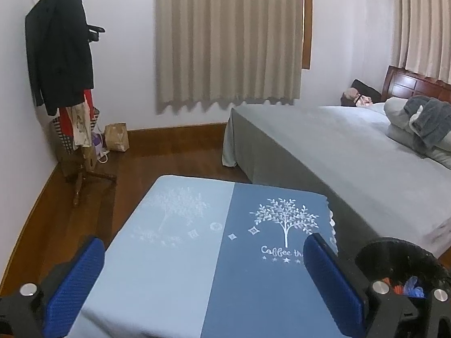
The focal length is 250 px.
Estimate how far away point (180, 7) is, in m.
1.924
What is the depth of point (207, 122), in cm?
258.6
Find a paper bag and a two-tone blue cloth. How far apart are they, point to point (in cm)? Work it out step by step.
Paper bag: at (117, 140), depth ≈ 228.2 cm
Two-tone blue cloth: at (204, 270), depth ≈ 52.9 cm
Offset across the image ≈ 96.1 cm
Depth offset = 228.2 - 52.9 = 175.3 cm
Total distance = √(offset across the image² + depth offset²) = √(96.1² + 175.3²) = 199.9 cm
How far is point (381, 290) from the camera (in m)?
0.066
